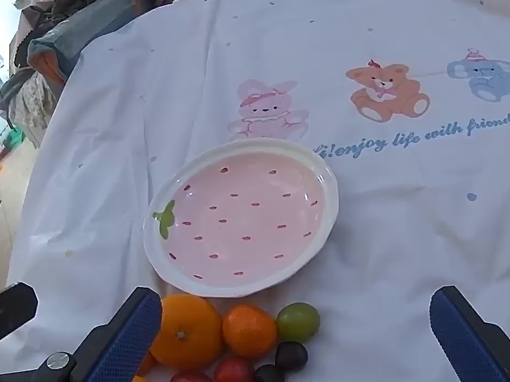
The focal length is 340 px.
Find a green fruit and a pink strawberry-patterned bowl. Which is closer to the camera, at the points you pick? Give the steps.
Green fruit: pixel (298, 321), depth ~ 23.7 cm
Pink strawberry-patterned bowl: pixel (243, 215), depth ~ 34.6 cm
Depths: 23.7 < 34.6
Closer: green fruit
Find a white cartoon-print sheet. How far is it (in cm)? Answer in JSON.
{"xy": [509, 154], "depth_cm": 31.1}
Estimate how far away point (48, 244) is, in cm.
32.1
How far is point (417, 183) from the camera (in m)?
0.316
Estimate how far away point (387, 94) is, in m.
0.422
